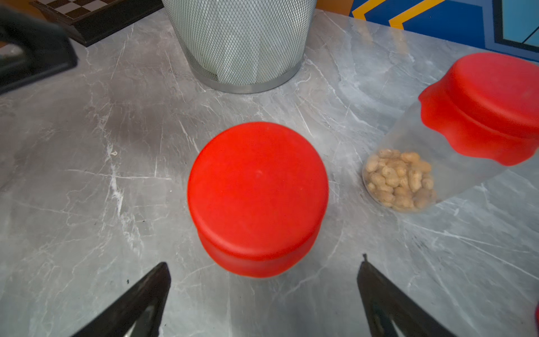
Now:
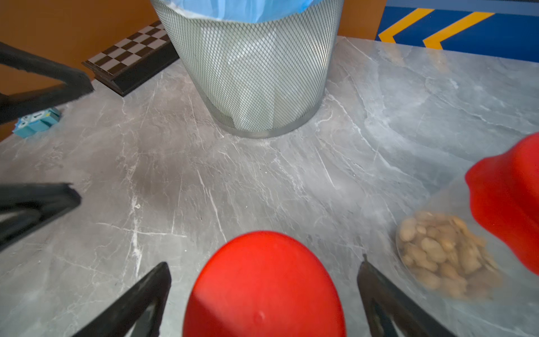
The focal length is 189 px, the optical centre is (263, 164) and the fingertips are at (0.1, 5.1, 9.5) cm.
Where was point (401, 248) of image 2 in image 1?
[366, 179]
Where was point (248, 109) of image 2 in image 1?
[233, 58]
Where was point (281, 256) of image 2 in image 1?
[274, 135]
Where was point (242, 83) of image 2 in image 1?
[229, 26]
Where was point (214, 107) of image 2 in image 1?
[195, 60]
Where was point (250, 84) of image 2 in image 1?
[237, 28]
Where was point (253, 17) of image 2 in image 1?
out of view
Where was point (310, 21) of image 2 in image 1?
out of view
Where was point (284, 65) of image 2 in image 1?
[271, 11]
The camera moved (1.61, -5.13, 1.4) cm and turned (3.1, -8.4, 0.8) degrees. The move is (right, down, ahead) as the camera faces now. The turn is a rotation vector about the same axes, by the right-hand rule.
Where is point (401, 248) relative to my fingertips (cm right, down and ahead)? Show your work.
In image 1: (366, 179)
Lens distortion: small, but non-square pixels can throw off triangulation
Estimated depth ≈ 18.1 cm
Right of the camera ≈ 13.2 cm
Down from the camera ≈ 7.5 cm
Offset = (right, down, depth) - fingertips = (13.2, 7.5, 18.1) - (0.1, 5.1, 9.5) = (13.1, 2.4, 8.6) cm
Between the fingers? no
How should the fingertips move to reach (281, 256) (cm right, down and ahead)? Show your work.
In image 1: (274, 135)
Lens distortion: small
With the camera's turn undone = (274, 135) rotated by (-3.1, 8.4, -0.8) degrees = (302, 145)
Shift in y = 145 - 256 = -111 px
Pixels from centre = 145 - 164 = -19 px
Depth = (focal length * move down - pixels from centre * move ahead) / shift = (189 * (-5.13) - (-19) * 1.4) / (-111) = (-969.57 - (-26.6)) / (-111) = -942.97 / (-111) = 8.5 cm
Right of the camera ≈ 0.8 cm
Down from the camera ≈ 3.9 cm
Offset = (right, down, depth) - fingertips = (0.8, 3.9, 8.5) - (0.1, 5.1, 9.5) = (0.7, -1.2, -1.0) cm
Between the fingers? maybe
